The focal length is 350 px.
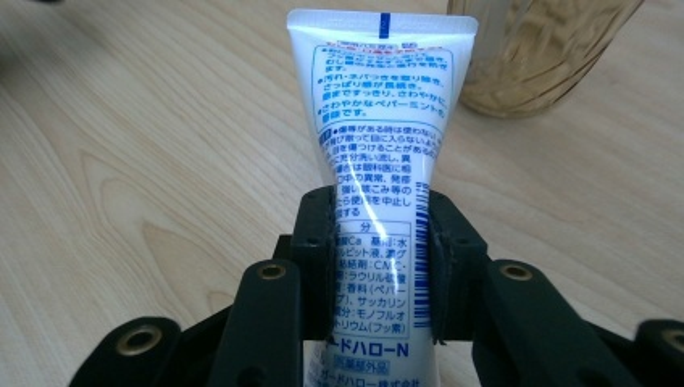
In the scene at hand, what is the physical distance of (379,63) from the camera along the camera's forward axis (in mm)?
97

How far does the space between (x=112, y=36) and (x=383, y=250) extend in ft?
0.903

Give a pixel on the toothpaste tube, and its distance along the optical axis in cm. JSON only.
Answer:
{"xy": [376, 162], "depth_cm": 8.8}

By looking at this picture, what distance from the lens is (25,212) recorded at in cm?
20.2

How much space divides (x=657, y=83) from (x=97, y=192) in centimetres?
30.7

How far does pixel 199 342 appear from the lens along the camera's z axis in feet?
0.209

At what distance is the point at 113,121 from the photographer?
219 mm

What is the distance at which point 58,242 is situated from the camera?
0.191m

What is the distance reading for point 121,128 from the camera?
0.711 feet

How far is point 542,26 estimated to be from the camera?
13.3cm

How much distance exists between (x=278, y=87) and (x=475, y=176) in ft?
0.406

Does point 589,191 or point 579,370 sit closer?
point 579,370

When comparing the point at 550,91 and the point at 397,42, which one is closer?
the point at 397,42

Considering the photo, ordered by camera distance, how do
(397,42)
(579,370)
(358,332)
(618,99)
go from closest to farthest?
(579,370) < (358,332) < (397,42) < (618,99)

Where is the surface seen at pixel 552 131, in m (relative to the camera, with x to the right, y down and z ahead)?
(0.106, -0.031, 0.175)

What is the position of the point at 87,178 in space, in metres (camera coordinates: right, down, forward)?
(-0.150, -0.009, 0.205)

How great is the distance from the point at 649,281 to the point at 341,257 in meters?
0.142

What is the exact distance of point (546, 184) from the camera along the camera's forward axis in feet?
0.542
